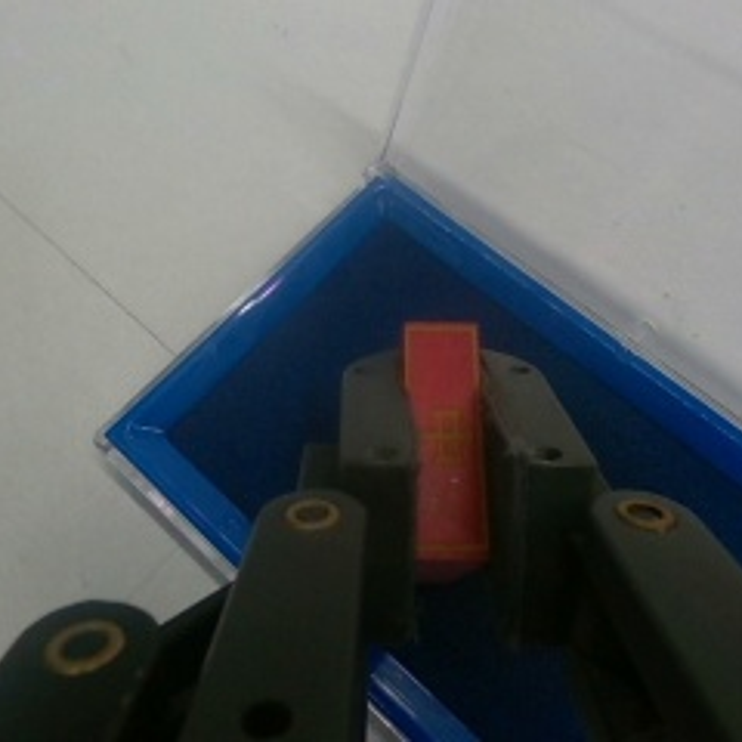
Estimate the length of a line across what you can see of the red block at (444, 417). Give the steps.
True size ≈ 3.6 cm
Edge pixels: (439, 324), (453, 577)
Size in pixels = sqrt((453 - 439)^2 + (577 - 324)^2) = 253 px
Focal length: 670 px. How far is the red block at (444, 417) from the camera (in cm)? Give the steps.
Distance = focal length * true size / size in pixels = 670 * 3.6 / 253 = 9.5 cm
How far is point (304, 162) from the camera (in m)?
0.173
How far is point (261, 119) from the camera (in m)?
0.179
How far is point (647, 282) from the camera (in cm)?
15.9
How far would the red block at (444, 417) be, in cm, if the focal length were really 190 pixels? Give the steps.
Distance = focal length * true size / size in pixels = 190 * 3.6 / 253 = 2.7 cm
